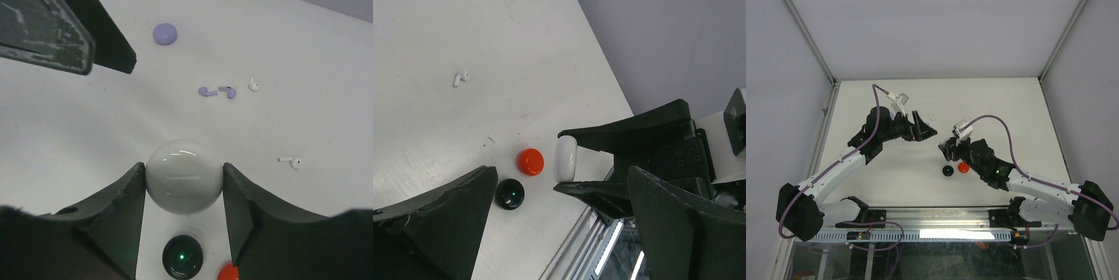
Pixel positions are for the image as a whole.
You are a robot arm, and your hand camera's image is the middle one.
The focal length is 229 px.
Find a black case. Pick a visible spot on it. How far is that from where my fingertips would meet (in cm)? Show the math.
Where the fingertips would meet: pixel (559, 169), depth ≈ 14.9 cm
Black case: pixel (508, 194), depth ≈ 35.2 cm
Ahead = object depth − fingertip depth = 35.2 − 14.9 = 20.3 cm
Right of the fingertips ≈ -7.8 cm
Down from the fingertips ≈ 6.2 cm
Distance = √(ahead² + right² + down²) = √(20.3² + (-7.8)² + 6.2²) = 22.6 cm
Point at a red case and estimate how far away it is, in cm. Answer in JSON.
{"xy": [530, 161], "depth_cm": 39.4}
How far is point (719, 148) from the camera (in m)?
0.191
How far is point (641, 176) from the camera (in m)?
0.121
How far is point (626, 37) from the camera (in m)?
0.676
